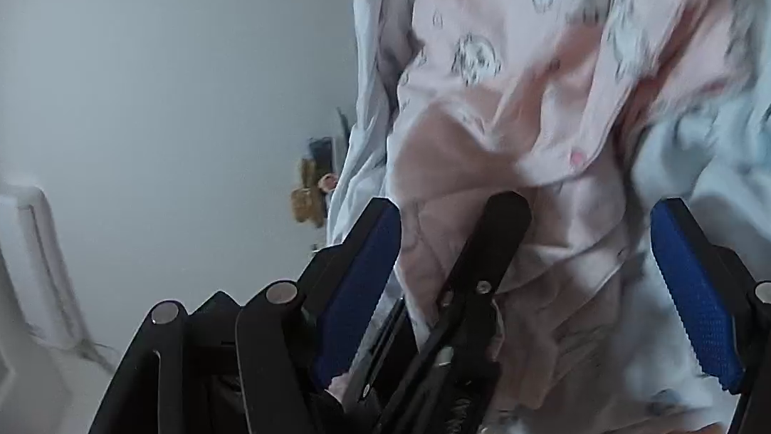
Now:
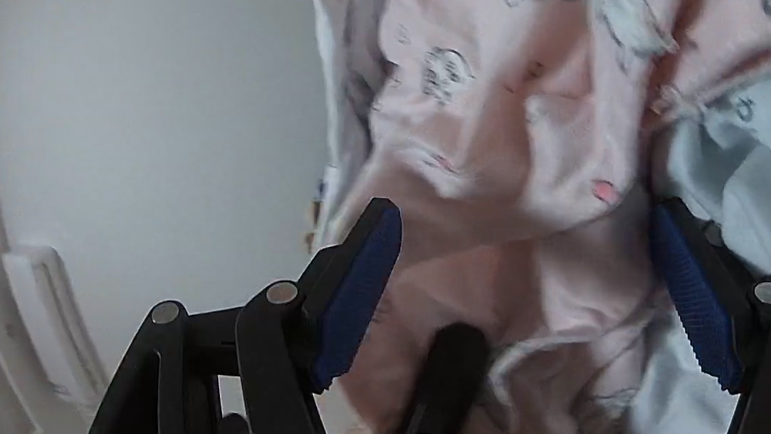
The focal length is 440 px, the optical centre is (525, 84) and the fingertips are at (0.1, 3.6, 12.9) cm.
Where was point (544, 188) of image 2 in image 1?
[540, 150]
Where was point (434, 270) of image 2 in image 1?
[454, 202]
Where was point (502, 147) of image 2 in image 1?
[521, 117]
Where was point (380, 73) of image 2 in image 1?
[408, 49]
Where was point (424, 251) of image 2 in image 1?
[449, 186]
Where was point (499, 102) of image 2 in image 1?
[525, 85]
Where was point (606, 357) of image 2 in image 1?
[589, 295]
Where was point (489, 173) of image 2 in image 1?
[510, 135]
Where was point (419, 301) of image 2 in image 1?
[437, 230]
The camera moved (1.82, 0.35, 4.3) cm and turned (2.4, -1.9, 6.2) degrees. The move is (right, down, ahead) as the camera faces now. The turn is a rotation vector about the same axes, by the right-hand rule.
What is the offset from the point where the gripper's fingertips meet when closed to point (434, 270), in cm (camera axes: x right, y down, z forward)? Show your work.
Match in image 1: (454, 202)
Lens distortion: too large to triangulate
Estimated depth ≈ 12.1 cm
Right of the camera ≈ -2.7 cm
Down from the camera ≈ 5.5 cm
Offset = (right, down, depth) - fingertips = (-2.7, 5.5, 12.1) - (0.1, 3.6, 12.9) = (-2.8, 1.9, -0.8) cm
If I closed now, would that point be between the fingertips? maybe
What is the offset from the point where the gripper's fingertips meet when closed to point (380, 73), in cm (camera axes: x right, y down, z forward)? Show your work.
Match in image 1: (408, 49)
Lens distortion: small
Corrected for the turn = (408, 49) rotated by (-2.4, 1.9, -6.2) degrees = (422, 80)
Disparity in x = 422 - 380 = 42 px
Pixels from centre = 422 - 525 = -103 px
Depth = (focal length × move right - pixels from centre × move ahead) / disparity = (440 × 1.82 - (-103) × 4.3) / 42 = (800.8 - (-442.9)) / 42 = 1243.7 / 42 = 29.6 cm
Right of the camera ≈ -10.1 cm
Down from the camera ≈ -0.8 cm
Offset = (right, down, depth) - fingertips = (-10.1, -0.8, 29.6) - (0.1, 3.6, 12.9) = (-10.2, -4.4, 16.7) cm
If I closed now, would that point be between the fingertips? no
